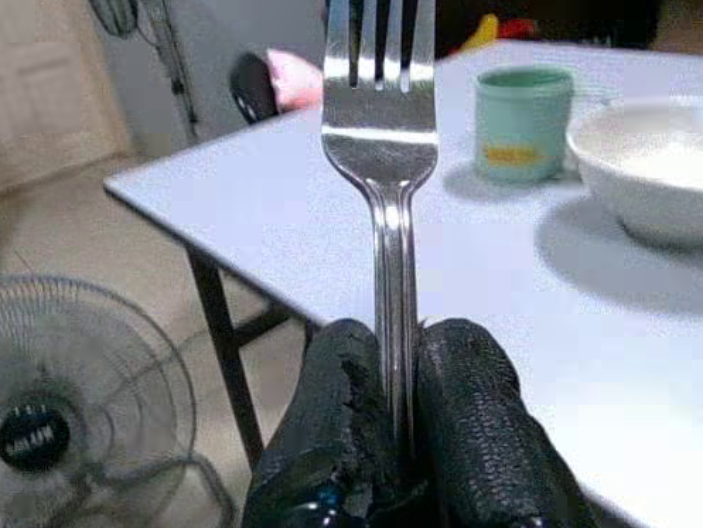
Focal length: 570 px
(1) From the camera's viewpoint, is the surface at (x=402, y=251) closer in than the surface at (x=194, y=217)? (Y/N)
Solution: Y.
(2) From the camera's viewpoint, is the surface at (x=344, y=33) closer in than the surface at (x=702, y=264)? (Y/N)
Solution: Y.
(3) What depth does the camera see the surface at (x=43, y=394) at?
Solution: About 31.7 inches.
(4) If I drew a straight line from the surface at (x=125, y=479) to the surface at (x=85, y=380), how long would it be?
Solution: About 6.5 inches.
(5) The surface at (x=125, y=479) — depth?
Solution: About 34.0 inches.
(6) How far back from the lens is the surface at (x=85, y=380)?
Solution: About 32.8 inches.
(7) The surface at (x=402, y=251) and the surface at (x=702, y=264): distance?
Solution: About 12.8 inches.
